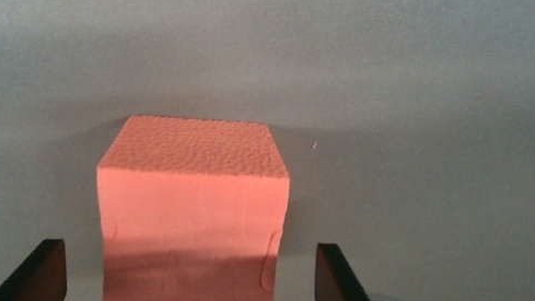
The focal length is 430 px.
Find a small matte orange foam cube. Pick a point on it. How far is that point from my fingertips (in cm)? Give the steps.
Where the fingertips would meet: at (191, 266), depth ≈ 16.4 cm
Small matte orange foam cube: at (189, 222), depth ≈ 12.8 cm
Ahead = object depth − fingertip depth = 12.8 − 16.4 = -3.6 cm
Right of the fingertips ≈ 0.2 cm
Down from the fingertips ≈ -2.7 cm
Total distance = √(ahead² + right² + down²) = √((-3.6)² + 0.2² + (-2.7)²) = 4.5 cm
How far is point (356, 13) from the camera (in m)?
0.169
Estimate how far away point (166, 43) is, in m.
0.172
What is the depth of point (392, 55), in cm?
17.3
